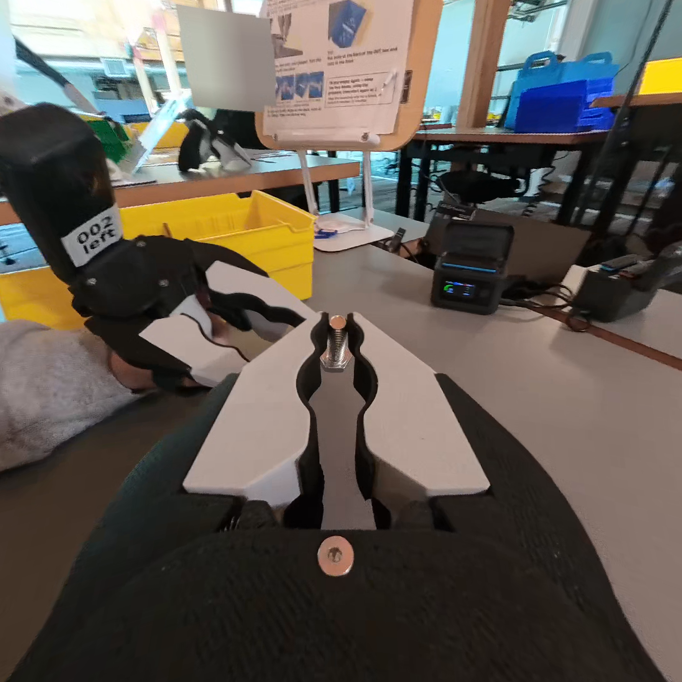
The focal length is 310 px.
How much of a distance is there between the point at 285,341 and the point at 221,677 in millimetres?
84

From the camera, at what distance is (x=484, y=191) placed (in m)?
2.19

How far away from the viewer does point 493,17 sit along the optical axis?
2.08 meters

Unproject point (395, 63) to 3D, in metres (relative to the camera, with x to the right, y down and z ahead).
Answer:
(0.080, -0.403, 0.451)

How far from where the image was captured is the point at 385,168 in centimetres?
464.3

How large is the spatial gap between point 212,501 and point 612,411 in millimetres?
299

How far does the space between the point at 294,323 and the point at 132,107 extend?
625.3 centimetres

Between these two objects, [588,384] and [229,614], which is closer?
[229,614]

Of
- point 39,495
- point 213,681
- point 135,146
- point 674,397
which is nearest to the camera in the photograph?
point 213,681

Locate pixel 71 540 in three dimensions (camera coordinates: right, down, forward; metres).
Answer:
(-0.157, 0.116, 0.178)

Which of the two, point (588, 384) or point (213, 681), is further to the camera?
point (588, 384)

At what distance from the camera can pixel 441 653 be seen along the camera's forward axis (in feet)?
0.13

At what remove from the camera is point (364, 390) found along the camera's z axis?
0.11 metres

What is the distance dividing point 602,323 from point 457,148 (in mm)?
1827

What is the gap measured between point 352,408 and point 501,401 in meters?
0.12

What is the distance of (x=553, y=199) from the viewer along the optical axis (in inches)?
131.22

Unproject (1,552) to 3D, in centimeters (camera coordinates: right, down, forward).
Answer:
(-19.3, 12.0, 17.3)

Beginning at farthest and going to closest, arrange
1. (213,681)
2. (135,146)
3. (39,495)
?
(135,146), (39,495), (213,681)

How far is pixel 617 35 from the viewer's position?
2.55 metres

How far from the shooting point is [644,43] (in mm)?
2432

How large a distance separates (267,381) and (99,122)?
1023 mm

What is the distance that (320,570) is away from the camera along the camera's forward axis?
49 millimetres

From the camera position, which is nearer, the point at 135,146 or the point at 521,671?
the point at 521,671
